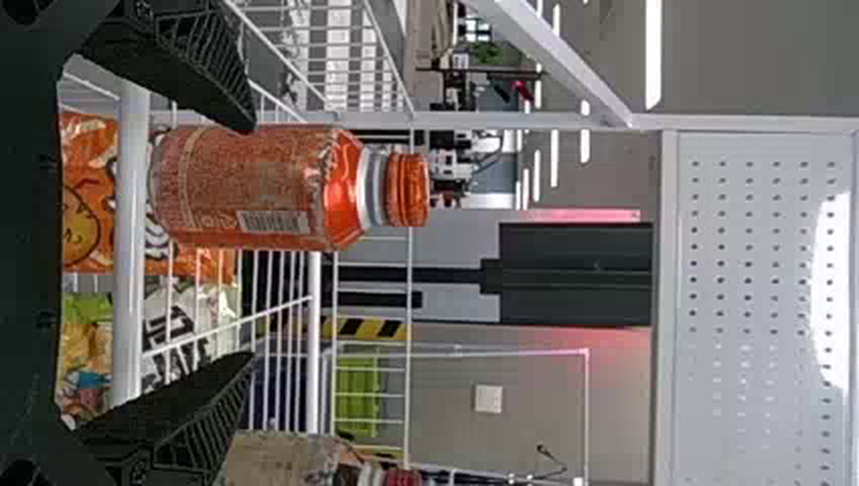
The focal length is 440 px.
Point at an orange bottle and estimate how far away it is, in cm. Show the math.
Location: (260, 187)
Edge pixels: (148, 187), (428, 187)
Size in the image = 428 - 148 = 280 px
Real size ≈ 13.3 cm
Depth = focal length × real size / size in the image = 440 × 13.3 / 280 = 20.9 cm
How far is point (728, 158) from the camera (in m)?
0.417
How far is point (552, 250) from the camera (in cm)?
139.9
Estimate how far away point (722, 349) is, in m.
0.417
